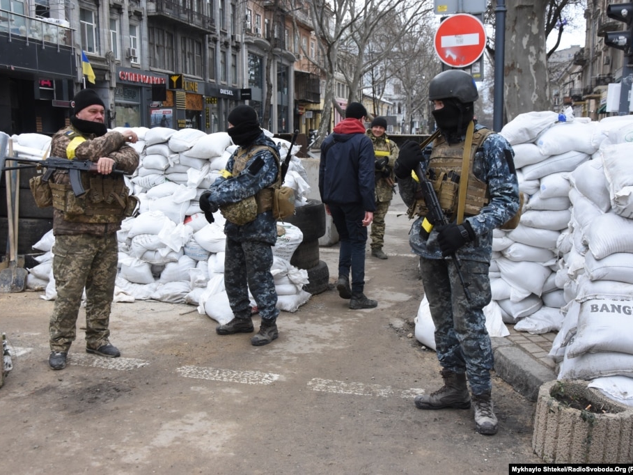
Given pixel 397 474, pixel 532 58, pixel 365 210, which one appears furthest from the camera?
pixel 532 58

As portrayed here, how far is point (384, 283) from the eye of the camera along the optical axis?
7.00m

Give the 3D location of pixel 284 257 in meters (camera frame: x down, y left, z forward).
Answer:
(0.18, 0.30, 5.77)

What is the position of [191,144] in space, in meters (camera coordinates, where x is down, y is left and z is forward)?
(-1.00, 1.35, 6.69)

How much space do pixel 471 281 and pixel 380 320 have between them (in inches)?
94.1

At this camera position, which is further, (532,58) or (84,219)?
(532,58)

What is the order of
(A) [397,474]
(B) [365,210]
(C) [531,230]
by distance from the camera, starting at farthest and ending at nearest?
1. (B) [365,210]
2. (C) [531,230]
3. (A) [397,474]

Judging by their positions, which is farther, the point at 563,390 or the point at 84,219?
the point at 84,219

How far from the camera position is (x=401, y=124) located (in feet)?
196

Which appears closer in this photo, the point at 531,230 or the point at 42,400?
the point at 42,400

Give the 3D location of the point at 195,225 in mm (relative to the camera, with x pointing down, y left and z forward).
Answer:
(-127, 1267, 6503)

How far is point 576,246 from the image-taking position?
413cm

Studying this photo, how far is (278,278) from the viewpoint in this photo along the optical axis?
5.69 meters

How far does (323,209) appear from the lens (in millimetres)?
6632

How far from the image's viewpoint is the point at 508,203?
315cm

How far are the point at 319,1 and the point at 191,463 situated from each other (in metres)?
20.1

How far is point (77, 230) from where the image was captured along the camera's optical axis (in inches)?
164

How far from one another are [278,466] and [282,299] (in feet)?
9.31

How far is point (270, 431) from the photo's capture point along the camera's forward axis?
3.33 metres

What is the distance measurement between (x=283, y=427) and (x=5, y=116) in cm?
2228

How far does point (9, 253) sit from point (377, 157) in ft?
14.9

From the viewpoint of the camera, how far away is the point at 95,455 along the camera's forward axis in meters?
3.02

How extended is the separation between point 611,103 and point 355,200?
793cm
